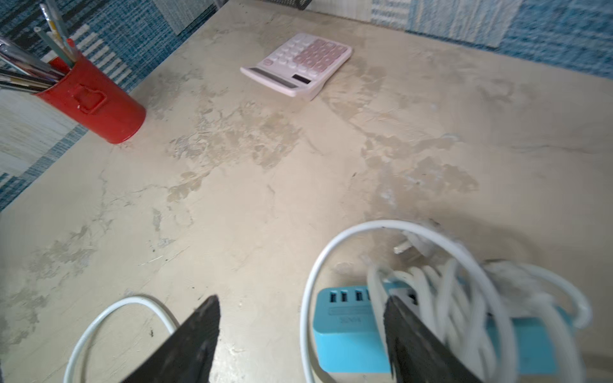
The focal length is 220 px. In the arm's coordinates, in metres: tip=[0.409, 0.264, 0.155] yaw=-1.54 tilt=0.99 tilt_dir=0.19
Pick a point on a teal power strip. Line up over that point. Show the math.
Teal power strip: pixel (348, 341)
Going straight down, the gripper lands at: (329, 314)
Error right in the picture ~ 0.014 m
Error up in the picture ~ -0.015 m
Picture right, in the arm's axes = (cos(yaw), sin(yaw)) = (cos(-1.54), sin(-1.54)) = (0.031, -1.000)
Picture up, in the arm's axes = (-sin(yaw), cos(yaw)) = (1.000, 0.031)
Move = error right * picture right + error up * picture up = 0.014 * (0.031, -1.000) + (-0.015) * (1.000, 0.031) = (-0.015, -0.014) m
New position = tip + move = (0.409, 0.264) + (-0.015, -0.014) = (0.394, 0.250) m
Length of the move = sqrt((-0.015)**2 + (-0.014)**2) = 0.021 m
Lined up before the move (within 0.02 m)? 0.021 >= 0.02, so no
